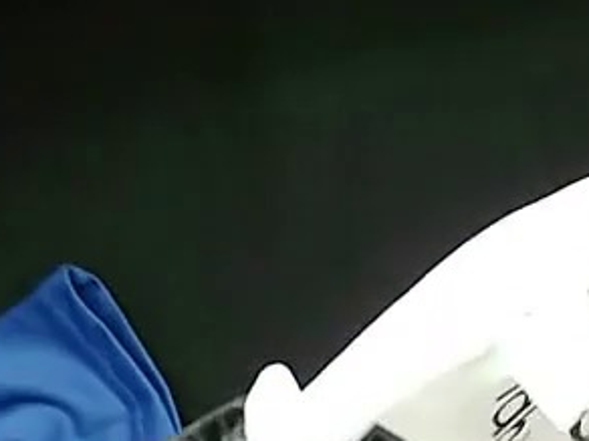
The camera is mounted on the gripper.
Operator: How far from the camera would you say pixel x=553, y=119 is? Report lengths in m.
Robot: 0.312 meters
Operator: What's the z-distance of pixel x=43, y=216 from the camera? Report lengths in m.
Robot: 0.362 meters
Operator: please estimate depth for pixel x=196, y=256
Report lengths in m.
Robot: 0.340 meters
